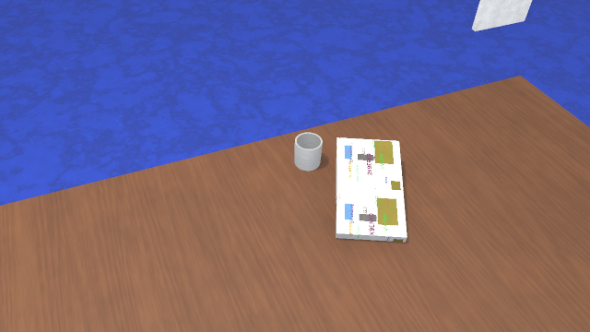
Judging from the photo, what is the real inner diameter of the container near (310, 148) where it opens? 3 centimeters
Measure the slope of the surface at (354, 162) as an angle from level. 12 deg
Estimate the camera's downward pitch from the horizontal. 43 deg
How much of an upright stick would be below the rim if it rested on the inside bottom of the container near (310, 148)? 3 centimeters
